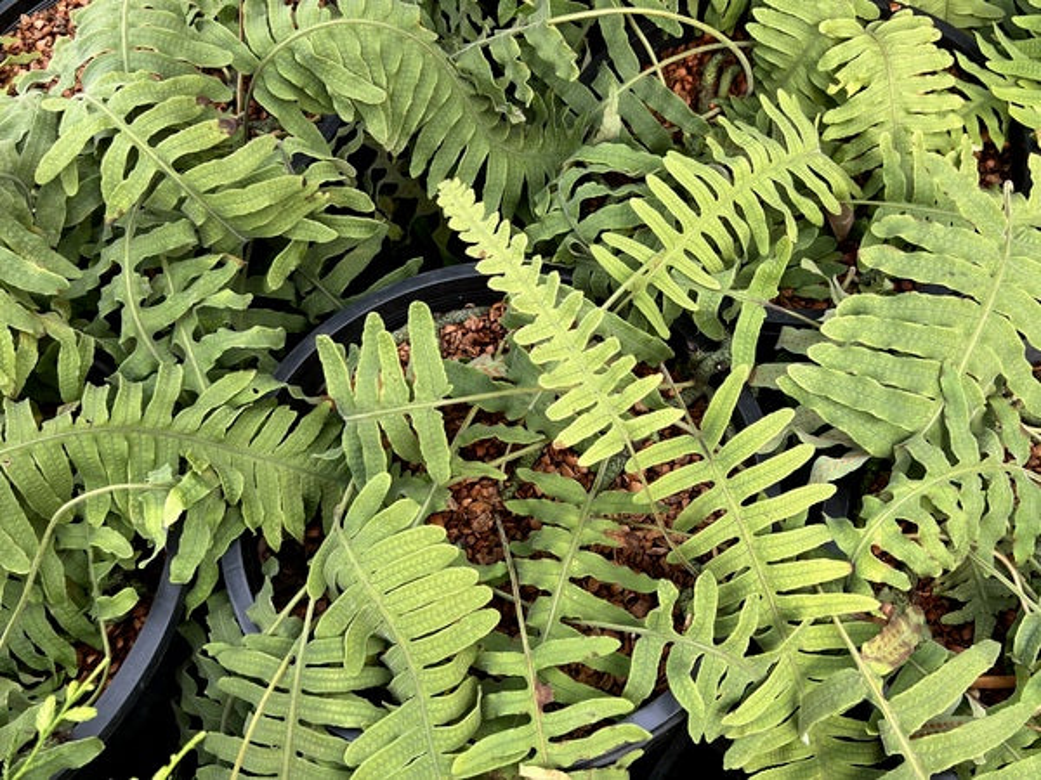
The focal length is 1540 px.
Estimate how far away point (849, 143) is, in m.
0.85
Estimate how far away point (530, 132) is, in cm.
85.0
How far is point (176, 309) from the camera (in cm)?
75.8
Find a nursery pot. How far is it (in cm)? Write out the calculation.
Location: (309, 378)
Edge pixels: (335, 316), (627, 753)
Apparent size = √((627 - 335)² + (753 - 316)²) = 526 px
Real size ≈ 27.0 cm
Distance = focal length × real size / apparent size = 1540 × 27.0 / 526 = 79.0 cm
